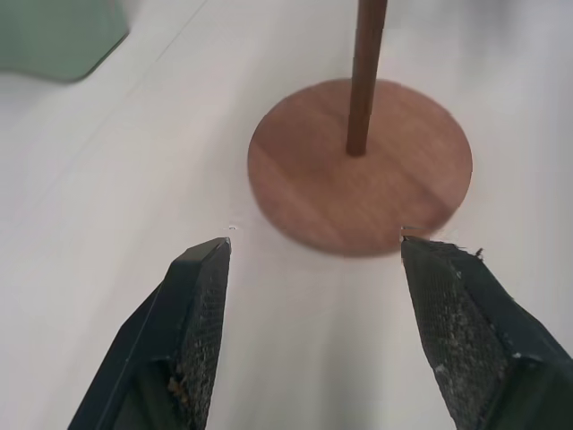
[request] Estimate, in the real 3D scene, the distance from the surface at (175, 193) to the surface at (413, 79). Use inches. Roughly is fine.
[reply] Somewhere around 8 in.
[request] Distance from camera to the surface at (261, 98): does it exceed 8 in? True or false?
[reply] True
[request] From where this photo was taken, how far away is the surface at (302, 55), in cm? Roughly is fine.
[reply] I'd estimate 29 cm.
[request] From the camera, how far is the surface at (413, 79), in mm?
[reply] Depth: 260 mm.
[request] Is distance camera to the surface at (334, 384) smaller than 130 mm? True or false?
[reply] False
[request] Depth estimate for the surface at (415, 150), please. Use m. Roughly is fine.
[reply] Estimated at 0.22 m.
